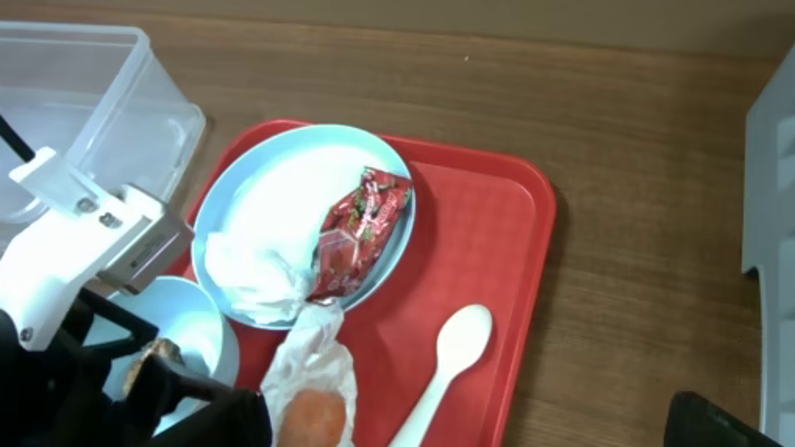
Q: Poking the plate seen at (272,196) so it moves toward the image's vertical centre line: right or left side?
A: Left
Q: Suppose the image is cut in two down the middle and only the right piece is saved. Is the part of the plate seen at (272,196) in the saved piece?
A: No
